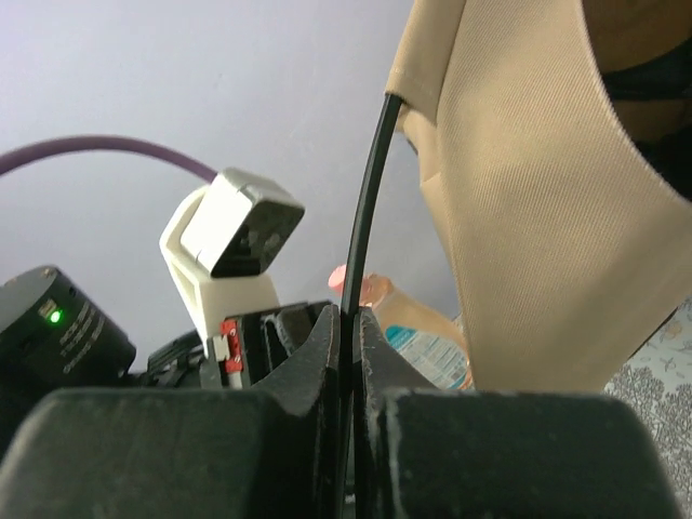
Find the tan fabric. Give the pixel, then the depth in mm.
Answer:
(530, 195), 108 mm

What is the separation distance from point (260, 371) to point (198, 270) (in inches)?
1.87

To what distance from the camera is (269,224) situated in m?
0.177

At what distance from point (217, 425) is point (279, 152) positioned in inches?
19.71

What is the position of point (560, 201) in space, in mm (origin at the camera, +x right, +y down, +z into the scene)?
(53, -16, 106)

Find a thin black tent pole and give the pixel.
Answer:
[370, 184]

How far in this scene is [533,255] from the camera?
11.3 cm

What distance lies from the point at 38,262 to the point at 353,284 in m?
0.549

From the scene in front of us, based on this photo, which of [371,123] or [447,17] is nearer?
[447,17]

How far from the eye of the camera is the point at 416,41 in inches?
4.18

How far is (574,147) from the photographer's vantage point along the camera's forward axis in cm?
9.9

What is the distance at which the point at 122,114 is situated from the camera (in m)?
0.466

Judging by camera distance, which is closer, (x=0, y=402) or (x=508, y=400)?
(x=508, y=400)

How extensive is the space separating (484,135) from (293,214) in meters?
0.097

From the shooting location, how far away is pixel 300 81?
1.556 feet

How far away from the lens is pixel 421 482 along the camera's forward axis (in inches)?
1.15

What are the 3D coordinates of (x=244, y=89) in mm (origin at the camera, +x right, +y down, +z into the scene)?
(-118, -195, 470)

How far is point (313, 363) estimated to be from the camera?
92mm
